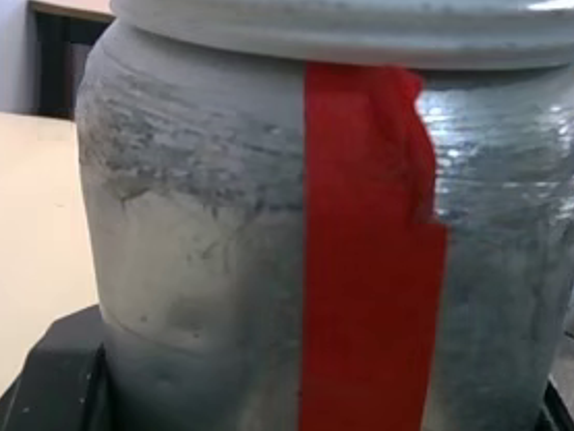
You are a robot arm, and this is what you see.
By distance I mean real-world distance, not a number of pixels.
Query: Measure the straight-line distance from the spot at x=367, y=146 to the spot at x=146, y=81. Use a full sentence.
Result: The segment joining the spot at x=367, y=146 and the spot at x=146, y=81 has a length of 0.7 inches.
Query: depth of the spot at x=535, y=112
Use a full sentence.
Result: From the look of it, the spot at x=535, y=112 is 2.5 inches from the camera.
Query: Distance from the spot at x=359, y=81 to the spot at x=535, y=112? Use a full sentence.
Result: A string stretched from the spot at x=535, y=112 to the spot at x=359, y=81 would measure 0.6 inches.
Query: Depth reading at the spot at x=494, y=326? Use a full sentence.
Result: The z-distance from the camera to the spot at x=494, y=326 is 2.4 inches.
